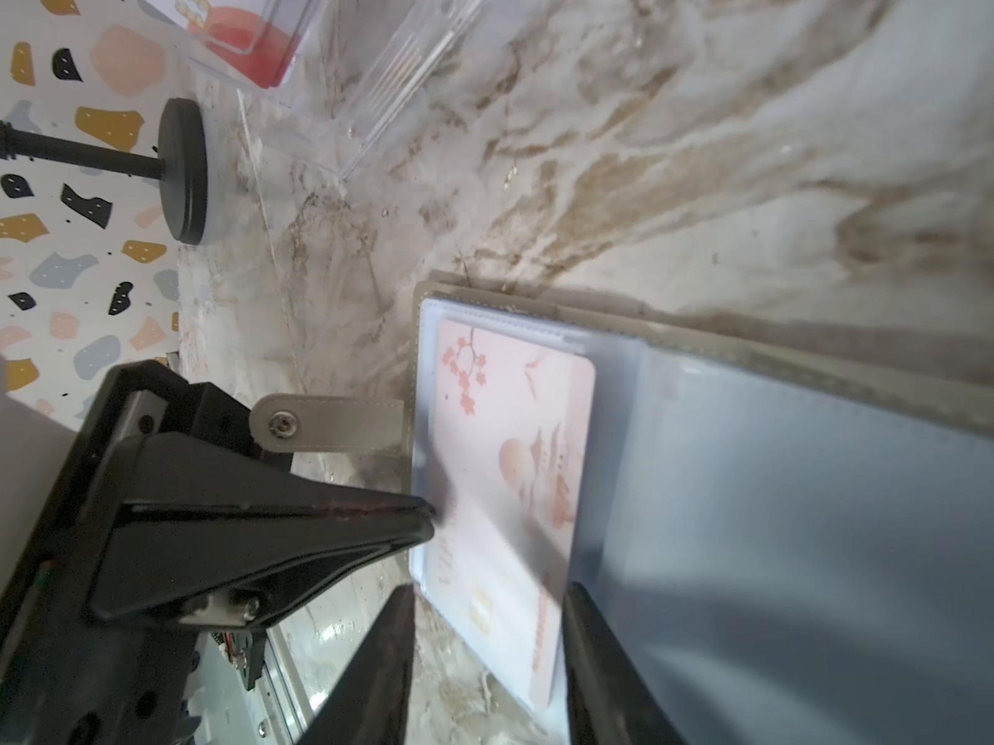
Is the white-pinkish card at (x=511, y=407) less than 1 in from the gripper's fingertips? Reply YES or NO.
Answer: NO.
